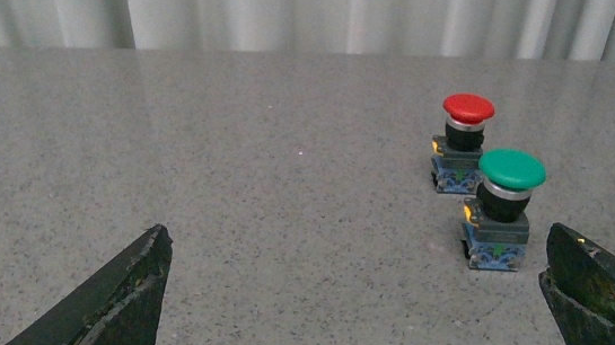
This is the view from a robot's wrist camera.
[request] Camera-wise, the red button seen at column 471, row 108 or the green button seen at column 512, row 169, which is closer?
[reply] The green button.
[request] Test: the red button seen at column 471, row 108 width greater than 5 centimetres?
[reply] No.
